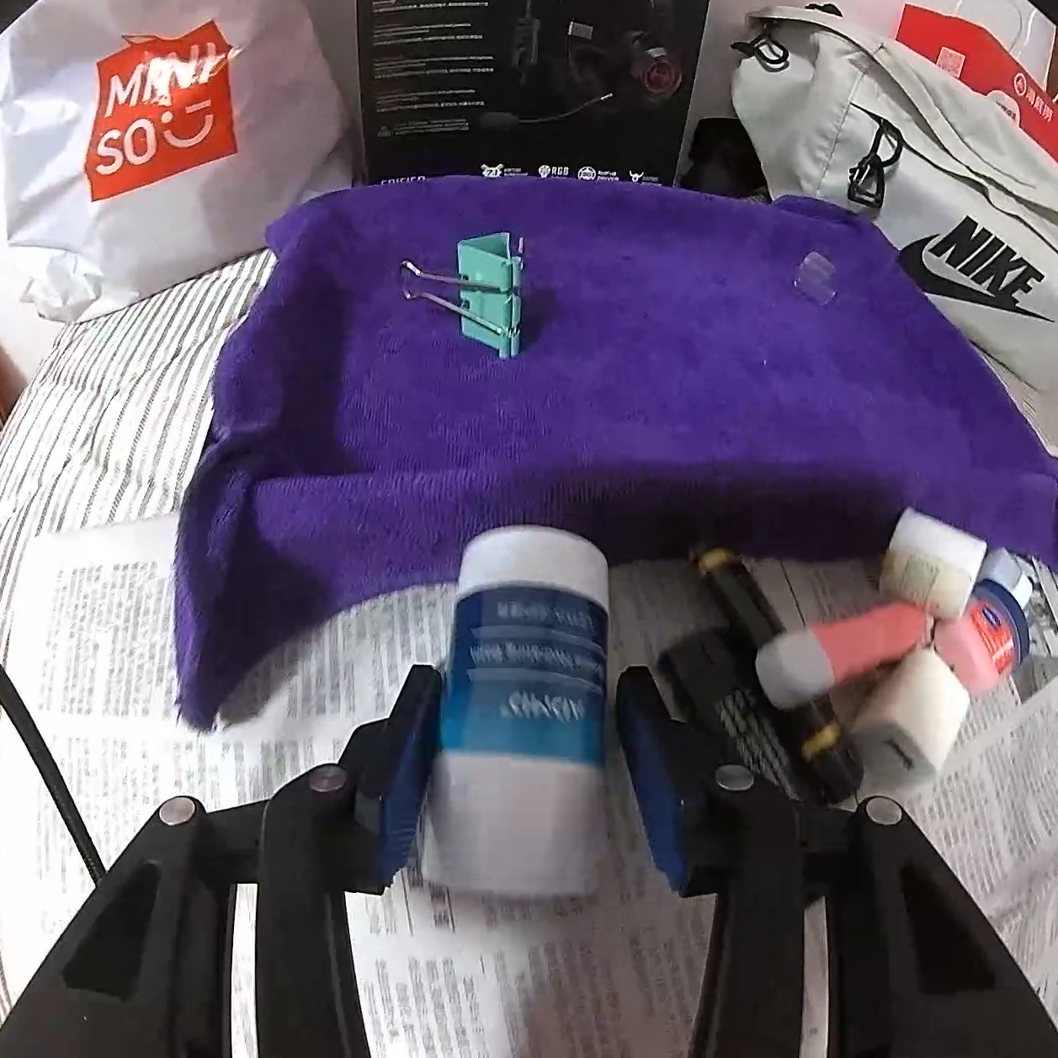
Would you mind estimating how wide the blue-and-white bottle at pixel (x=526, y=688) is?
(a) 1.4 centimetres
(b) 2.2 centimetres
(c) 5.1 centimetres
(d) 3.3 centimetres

(d)

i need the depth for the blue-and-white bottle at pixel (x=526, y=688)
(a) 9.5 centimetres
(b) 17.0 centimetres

(a)

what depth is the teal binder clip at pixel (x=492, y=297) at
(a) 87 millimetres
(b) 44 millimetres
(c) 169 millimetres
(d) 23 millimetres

(c)

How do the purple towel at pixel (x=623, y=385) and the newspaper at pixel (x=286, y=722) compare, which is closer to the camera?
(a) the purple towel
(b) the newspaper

(b)

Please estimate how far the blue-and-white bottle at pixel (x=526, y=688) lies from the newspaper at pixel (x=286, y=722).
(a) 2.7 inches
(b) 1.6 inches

(a)

